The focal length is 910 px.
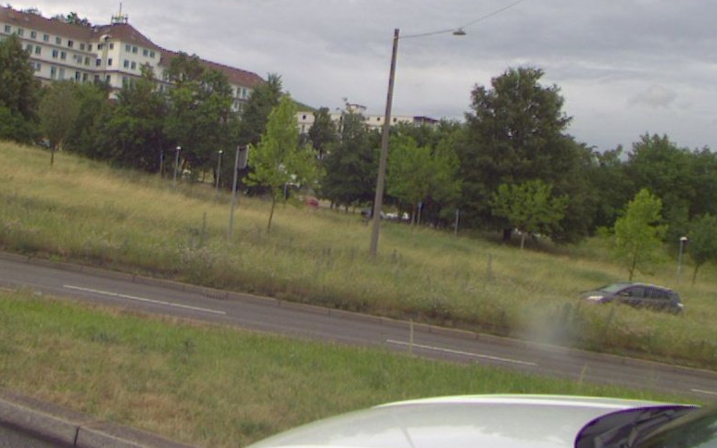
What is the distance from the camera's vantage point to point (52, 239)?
66.9ft

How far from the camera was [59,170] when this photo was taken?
62366 mm

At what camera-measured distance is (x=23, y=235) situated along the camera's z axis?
20.3 metres

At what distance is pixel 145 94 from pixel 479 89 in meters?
28.6

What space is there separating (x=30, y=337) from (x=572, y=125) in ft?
245

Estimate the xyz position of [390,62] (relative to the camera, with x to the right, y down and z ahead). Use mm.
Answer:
(1450, -7277, 43182)

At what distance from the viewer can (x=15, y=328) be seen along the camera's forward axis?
8937 mm

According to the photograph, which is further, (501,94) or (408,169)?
(501,94)

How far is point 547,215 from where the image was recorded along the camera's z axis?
74768 mm

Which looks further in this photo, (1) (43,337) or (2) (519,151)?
(2) (519,151)

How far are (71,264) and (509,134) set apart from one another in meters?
63.1

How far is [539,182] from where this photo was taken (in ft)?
231

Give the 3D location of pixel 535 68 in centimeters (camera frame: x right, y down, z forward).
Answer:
(1475, -1268, 7901)

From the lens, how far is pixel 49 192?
154ft

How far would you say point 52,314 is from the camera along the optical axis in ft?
35.6

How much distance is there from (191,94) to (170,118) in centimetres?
265

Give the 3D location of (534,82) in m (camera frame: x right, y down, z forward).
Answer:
(14.40, -11.28, 77.91)

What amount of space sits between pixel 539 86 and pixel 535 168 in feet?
22.9

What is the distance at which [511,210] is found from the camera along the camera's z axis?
75679mm

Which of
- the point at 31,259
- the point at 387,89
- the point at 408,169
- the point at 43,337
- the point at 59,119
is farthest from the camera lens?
the point at 408,169

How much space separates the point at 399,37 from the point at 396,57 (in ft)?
3.03

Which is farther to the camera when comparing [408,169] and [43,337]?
[408,169]

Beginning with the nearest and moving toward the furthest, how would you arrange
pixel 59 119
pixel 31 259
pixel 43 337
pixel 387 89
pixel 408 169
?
pixel 43 337 < pixel 31 259 < pixel 387 89 < pixel 59 119 < pixel 408 169
